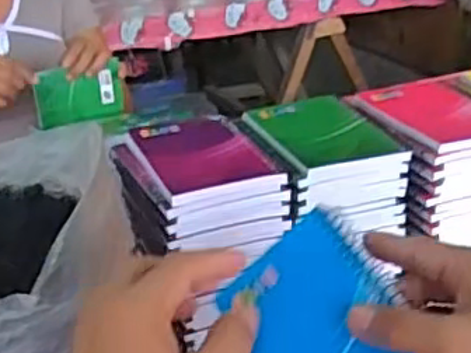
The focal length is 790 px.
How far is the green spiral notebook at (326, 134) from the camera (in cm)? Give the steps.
Opposite edges: (243, 115), (406, 172)
Physical size ≈ 13.0 cm
Size in the image = √((406 − 243)² + (172 − 115)²) = 173 px
Depth = focal length × physical size ÷ size in the image = 790 × 13.0 ÷ 173 = 59.4 cm
